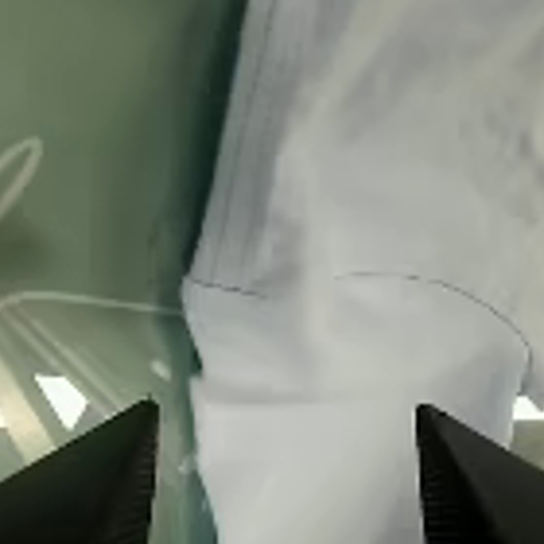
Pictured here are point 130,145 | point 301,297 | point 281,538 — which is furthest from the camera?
point 281,538

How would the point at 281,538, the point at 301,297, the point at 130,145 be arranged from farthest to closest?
the point at 281,538 > the point at 301,297 > the point at 130,145

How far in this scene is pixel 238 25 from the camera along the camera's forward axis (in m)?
0.17

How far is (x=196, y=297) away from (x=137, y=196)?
0.118 feet

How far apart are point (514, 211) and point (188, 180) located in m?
0.15

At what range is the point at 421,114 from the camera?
0.767ft

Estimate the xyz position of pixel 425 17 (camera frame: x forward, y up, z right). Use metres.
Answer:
(0.214, 0.058, 0.035)

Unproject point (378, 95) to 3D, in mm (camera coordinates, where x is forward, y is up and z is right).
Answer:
(218, 41, 25)

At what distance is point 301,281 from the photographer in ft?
0.77

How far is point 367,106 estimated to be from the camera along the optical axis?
216mm

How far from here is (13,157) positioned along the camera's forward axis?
154 mm

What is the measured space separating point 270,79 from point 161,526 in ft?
0.41

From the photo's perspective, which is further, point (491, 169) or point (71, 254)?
point (491, 169)

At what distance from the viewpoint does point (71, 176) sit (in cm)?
16.4

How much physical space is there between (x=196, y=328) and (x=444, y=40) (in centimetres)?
9.1

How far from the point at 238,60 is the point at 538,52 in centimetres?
11.6

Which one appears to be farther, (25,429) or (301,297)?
(301,297)

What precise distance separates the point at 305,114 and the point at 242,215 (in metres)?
0.03

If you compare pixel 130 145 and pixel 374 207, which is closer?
pixel 130 145

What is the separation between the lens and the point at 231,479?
0.860ft

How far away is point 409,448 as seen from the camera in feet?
1.12

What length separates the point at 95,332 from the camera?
0.19 m

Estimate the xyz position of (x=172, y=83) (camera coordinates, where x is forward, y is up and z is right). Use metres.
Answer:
(0.170, 0.034, -0.018)
